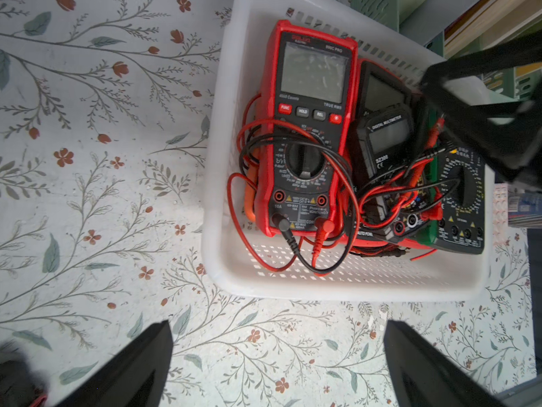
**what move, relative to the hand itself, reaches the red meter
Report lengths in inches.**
1.2 in right, 3.5 in up, 6.3 in forward

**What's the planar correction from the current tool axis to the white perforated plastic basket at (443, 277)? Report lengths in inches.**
8.6 in right, 4.9 in down

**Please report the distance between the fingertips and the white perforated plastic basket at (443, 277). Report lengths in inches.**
roughly 11.7 in

